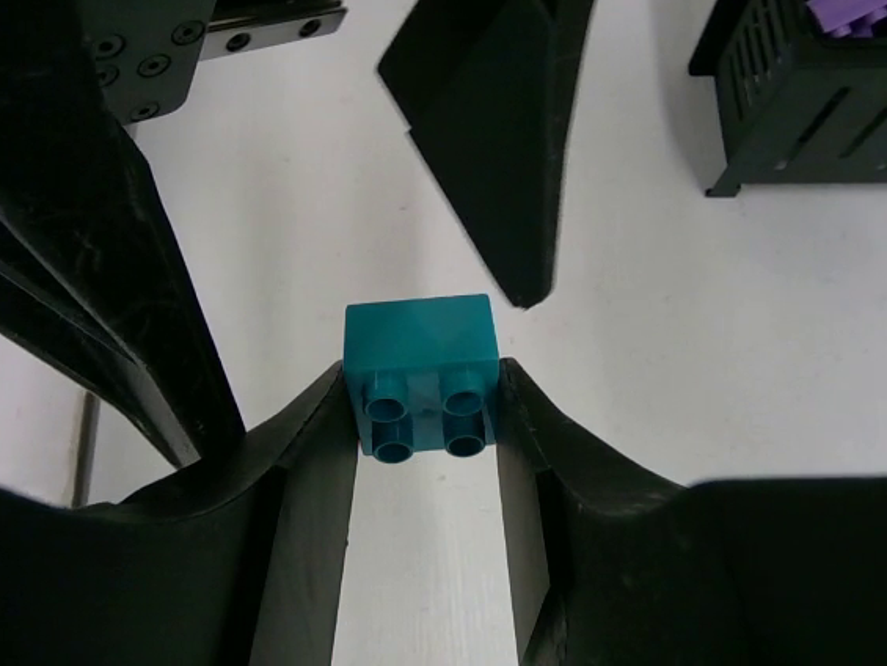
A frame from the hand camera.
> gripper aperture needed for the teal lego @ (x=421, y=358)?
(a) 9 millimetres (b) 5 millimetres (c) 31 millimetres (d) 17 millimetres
c
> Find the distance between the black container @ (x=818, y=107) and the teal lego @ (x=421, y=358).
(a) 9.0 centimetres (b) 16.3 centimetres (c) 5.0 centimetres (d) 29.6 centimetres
d
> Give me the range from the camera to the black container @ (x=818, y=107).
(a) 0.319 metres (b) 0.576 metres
a
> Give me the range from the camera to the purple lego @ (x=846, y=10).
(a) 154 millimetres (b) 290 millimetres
b
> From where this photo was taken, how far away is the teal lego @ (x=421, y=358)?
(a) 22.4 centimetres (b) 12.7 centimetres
b
